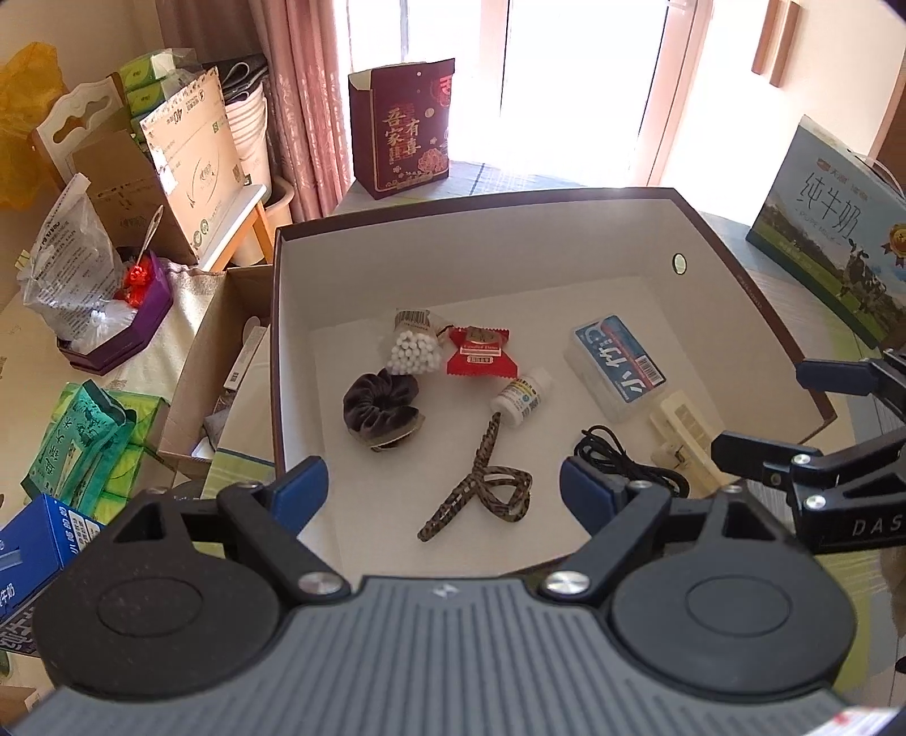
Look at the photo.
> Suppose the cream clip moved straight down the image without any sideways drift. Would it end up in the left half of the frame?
No
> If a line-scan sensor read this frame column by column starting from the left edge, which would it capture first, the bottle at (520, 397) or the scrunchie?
The scrunchie
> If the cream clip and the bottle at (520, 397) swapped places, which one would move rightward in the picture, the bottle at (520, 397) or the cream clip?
The bottle
